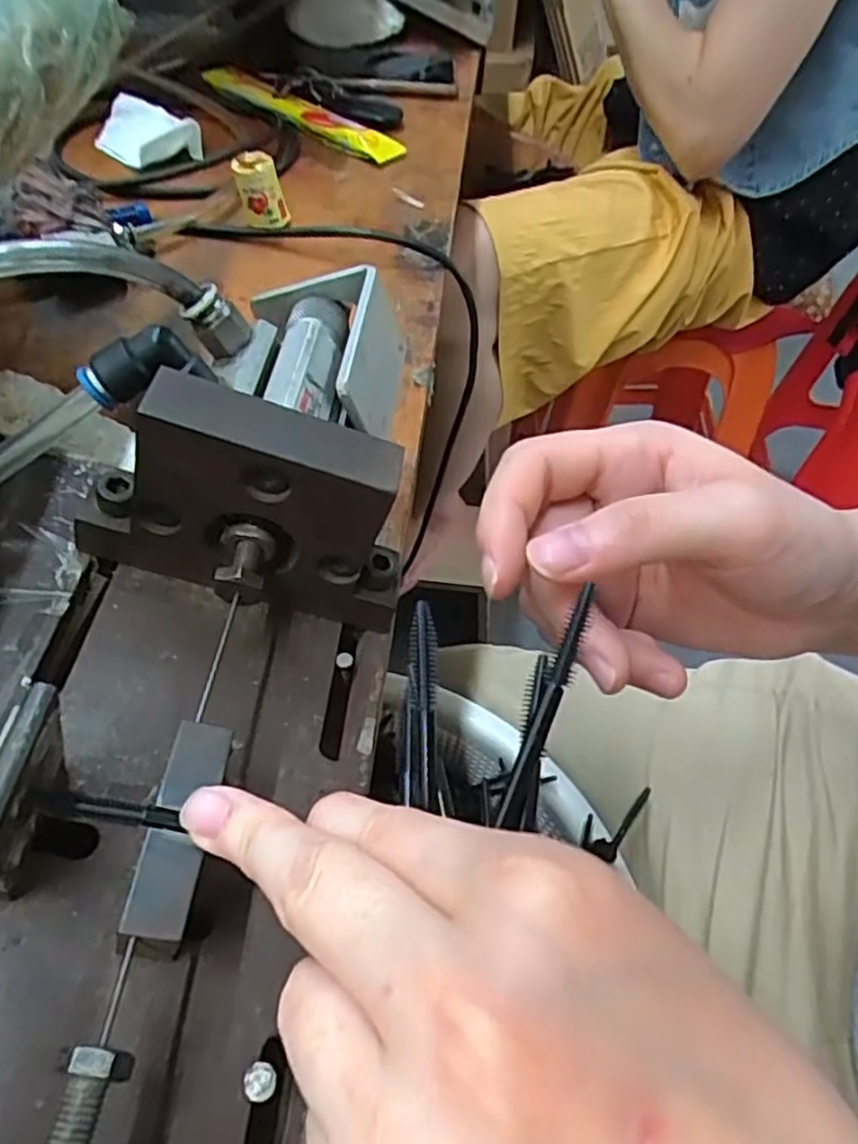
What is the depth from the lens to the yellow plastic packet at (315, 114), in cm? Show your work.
Edge pixels: (202, 73), (400, 159)
Real size parallel to the image plane ≈ 17.2 cm
Apparent size = sqrt((400 - 202)^2 + (159 - 73)^2) = 216 px
Focal length ≈ 720 px
Depth = focal length * real size / apparent size = 720 * 17.2 / 216 = 57.3 cm
